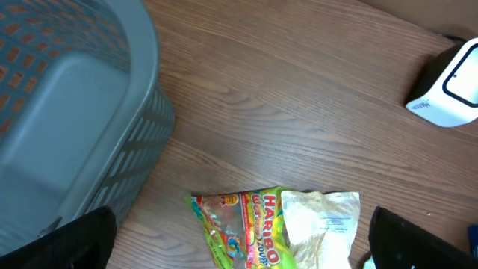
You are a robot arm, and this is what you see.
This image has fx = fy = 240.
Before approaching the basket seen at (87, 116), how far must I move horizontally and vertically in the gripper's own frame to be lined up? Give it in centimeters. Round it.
The gripper should go 27cm to the left and 8cm down.
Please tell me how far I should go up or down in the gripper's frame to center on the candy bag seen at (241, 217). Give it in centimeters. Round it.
Move 22cm down.
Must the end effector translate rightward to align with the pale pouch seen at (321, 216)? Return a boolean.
True
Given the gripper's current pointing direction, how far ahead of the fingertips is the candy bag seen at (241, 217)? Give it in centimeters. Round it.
22cm ahead.
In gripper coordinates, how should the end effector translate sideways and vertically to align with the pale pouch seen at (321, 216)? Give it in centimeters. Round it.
You'd move 13cm to the right and 21cm down.
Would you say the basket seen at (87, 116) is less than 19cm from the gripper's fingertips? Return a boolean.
False
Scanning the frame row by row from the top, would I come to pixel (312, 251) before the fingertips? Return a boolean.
False.
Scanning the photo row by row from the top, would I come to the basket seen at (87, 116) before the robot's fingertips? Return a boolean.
True.
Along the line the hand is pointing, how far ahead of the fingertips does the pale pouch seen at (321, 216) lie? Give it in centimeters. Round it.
About 22cm along the axis.
